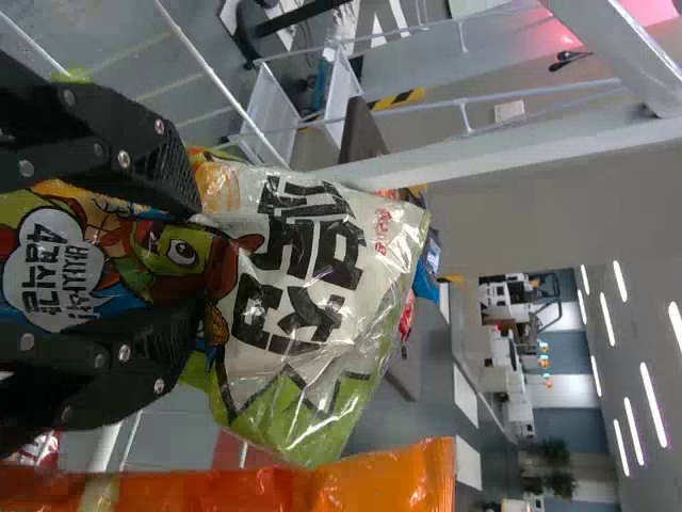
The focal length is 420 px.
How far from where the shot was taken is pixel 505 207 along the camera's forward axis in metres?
1.749

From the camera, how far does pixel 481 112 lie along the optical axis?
5.824ft

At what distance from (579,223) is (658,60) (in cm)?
180.1

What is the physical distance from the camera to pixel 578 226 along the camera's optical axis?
1.767m

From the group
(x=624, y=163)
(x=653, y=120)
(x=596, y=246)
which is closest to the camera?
(x=653, y=120)

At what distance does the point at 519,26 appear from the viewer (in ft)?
6.160

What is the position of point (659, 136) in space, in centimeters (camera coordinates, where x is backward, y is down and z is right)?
(-19.3, -5.5, 14.5)

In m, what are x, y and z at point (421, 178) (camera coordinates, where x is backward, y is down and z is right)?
(-0.235, -0.042, 0.042)

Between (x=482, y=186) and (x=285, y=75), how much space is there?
4.512ft

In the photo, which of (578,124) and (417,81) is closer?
(578,124)

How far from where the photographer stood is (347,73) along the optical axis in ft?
6.645

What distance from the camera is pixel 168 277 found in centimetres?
15.5

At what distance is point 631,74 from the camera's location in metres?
0.172

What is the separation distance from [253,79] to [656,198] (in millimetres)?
1888

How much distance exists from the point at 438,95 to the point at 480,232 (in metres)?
0.680

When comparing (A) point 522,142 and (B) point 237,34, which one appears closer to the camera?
(A) point 522,142

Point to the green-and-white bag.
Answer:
[310,267]

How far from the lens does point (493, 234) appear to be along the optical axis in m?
1.889
